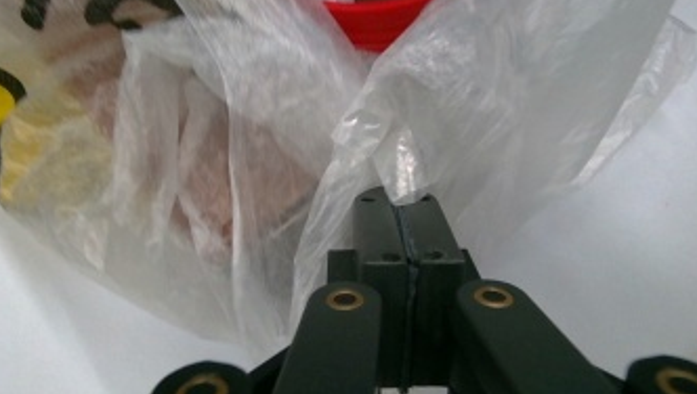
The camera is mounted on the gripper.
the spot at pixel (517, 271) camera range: 147mm
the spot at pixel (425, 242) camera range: 84mm
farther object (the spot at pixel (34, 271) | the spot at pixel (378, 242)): the spot at pixel (34, 271)
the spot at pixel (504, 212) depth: 144mm
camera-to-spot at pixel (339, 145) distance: 100mm
